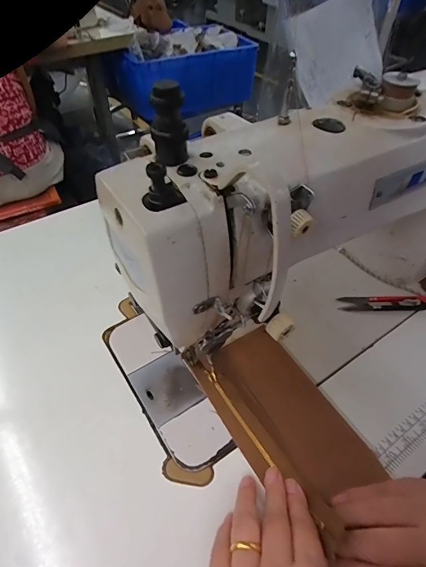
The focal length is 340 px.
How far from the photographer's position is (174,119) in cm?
18.3

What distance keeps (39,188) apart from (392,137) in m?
0.99

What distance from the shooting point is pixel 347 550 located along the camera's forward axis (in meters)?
0.24

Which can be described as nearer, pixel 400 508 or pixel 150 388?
pixel 400 508

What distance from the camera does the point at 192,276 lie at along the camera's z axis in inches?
7.72

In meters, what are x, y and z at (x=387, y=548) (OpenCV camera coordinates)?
(0.120, 0.181, 0.225)

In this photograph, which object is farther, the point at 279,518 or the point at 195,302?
the point at 279,518

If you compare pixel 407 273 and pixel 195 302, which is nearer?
pixel 195 302

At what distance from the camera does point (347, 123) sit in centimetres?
23.3

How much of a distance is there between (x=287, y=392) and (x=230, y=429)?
0.07 m

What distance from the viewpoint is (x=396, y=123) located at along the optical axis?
23.4cm

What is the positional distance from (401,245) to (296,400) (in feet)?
0.71

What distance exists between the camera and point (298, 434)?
31.0cm

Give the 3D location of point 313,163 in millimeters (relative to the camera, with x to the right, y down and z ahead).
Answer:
(60, -71, 205)

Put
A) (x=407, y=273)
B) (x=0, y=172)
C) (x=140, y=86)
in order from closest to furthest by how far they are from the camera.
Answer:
(x=407, y=273) < (x=0, y=172) < (x=140, y=86)

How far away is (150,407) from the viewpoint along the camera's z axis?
1.080 ft

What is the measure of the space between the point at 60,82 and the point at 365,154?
1.59 m

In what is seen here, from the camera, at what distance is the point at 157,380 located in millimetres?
348

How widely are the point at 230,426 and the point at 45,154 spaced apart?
0.97 m

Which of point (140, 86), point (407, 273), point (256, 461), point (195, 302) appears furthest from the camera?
point (140, 86)

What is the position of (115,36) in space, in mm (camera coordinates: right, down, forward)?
(-315, -802, 1150)

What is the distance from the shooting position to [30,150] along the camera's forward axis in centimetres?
92.4

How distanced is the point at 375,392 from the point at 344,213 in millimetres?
204
